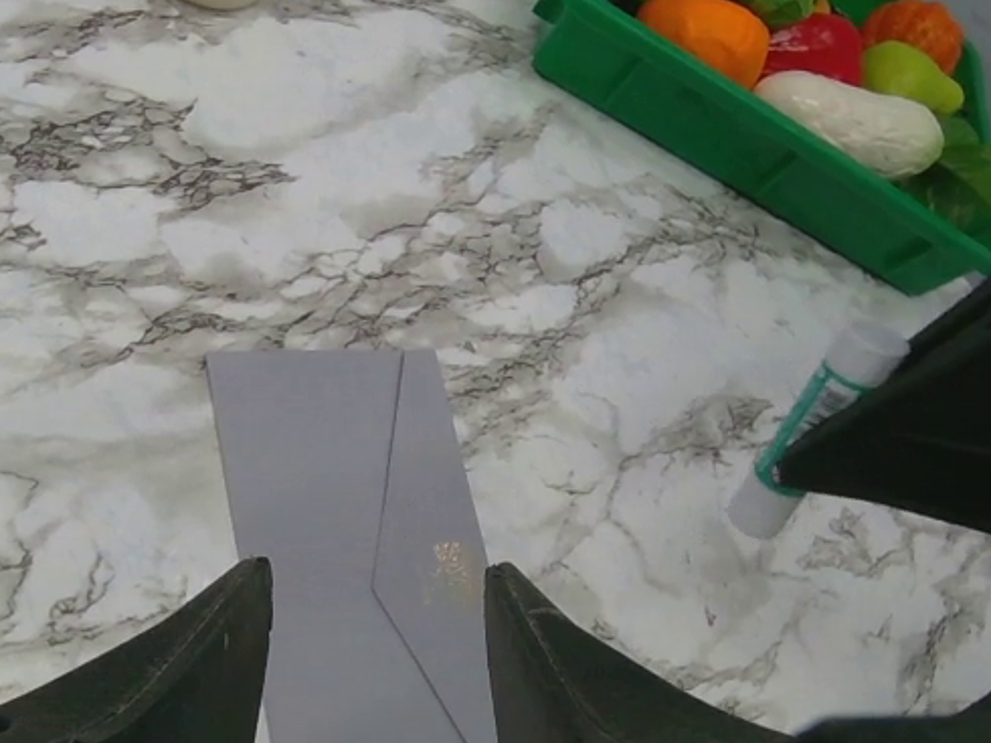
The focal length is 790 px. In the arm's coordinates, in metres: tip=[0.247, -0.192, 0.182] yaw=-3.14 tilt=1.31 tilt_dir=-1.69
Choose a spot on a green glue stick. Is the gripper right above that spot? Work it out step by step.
Green glue stick: at (864, 355)
Spot straight below the gripper: (205, 698)
Offset right in the image ≈ 0.154 m
Offset up in the image ≈ 0.087 m
Image right, in the arm's axes = (cos(yaw), sin(yaw)) = (cos(-3.14), sin(-3.14)) = (-1.000, -0.002)
Image up, in the arm's axes = (-sin(yaw), cos(yaw)) = (0.002, -1.000)
Move = offset right × image right + offset up × image up = 0.154 × (-1.000, -0.002) + 0.087 × (0.002, -1.000) = (-0.154, -0.087) m
Goal = tip + move = (0.247, -0.192) + (-0.154, -0.087) = (0.093, -0.279) m
Length of the move = √((-0.154)² + (-0.087)²) = 0.177 m
Lined up (within 0.02 m)? 0.177 ≥ 0.02, so no
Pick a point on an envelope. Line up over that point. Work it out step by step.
Envelope: at (338, 446)
Spot straight below the gripper: (205, 698)
Offset right in the image ≈ 0.045 m
Offset up in the image ≈ 0.109 m
Image right, in the arm's axes = (cos(yaw), sin(yaw)) = (cos(-3.14), sin(-3.14)) = (-1.000, -0.002)
Image up, in the arm's axes = (-sin(yaw), cos(yaw)) = (0.002, -1.000)
Move = offset right × image right + offset up × image up = 0.045 × (-1.000, -0.002) + 0.109 × (0.002, -1.000) = (-0.045, -0.109) m
Goal = tip + move = (0.247, -0.192) + (-0.045, -0.109) = (0.202, -0.301) m
Length of the move = √((-0.045)² + (-0.109)²) = 0.118 m
Lined up before the move (within 0.02 m)? 0.118 ≥ 0.02, so no
